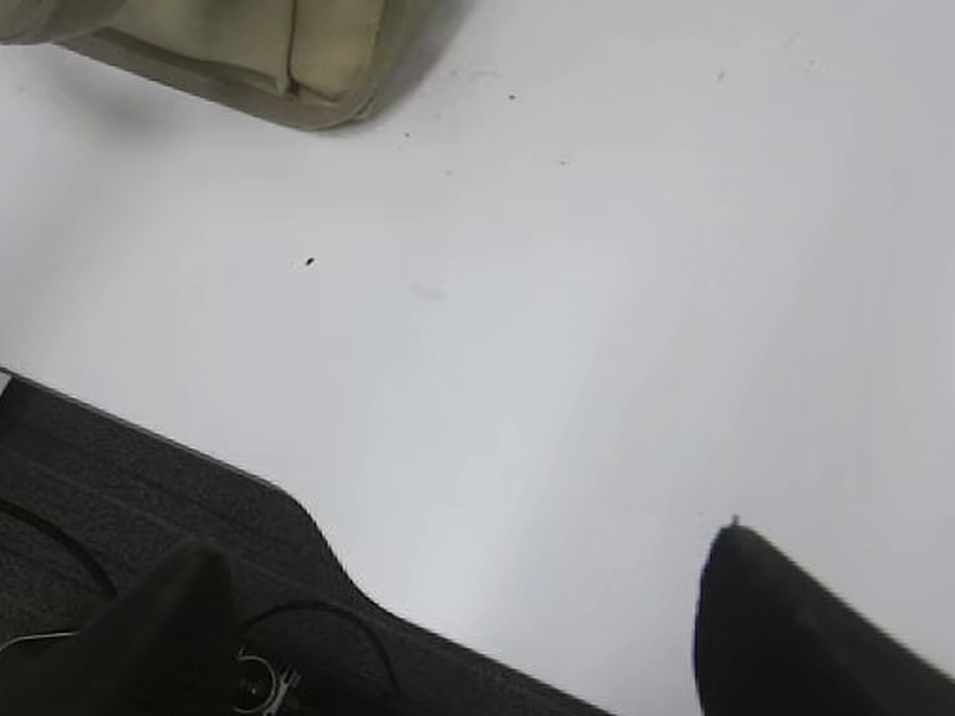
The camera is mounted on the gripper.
Looking down the gripper's axis, how far ahead of the tips is the bag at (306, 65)?
Answer: Approximately 272 millimeters.
Which side of the fingers is the bag on, and how far over?
Answer: Left: 54 millimeters.
Vertically, in the tool's frame, how far is it from the tool tip's line to the bag?
Answer: Up: 50 millimeters.
